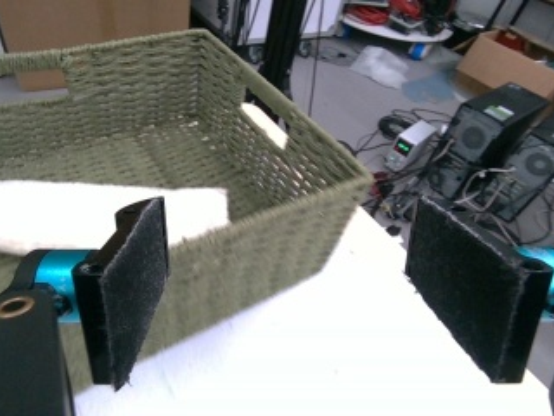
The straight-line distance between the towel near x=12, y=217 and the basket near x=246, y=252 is 200 mm.
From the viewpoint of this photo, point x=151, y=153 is 411 mm away.
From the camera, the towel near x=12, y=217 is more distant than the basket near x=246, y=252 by 47 mm.
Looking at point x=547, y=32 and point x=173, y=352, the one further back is point x=547, y=32.
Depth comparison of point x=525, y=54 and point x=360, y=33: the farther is point x=360, y=33.
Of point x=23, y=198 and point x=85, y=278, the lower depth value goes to point x=85, y=278.
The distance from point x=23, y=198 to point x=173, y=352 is 182 mm.
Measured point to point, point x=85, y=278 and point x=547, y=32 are 3198 mm apart.
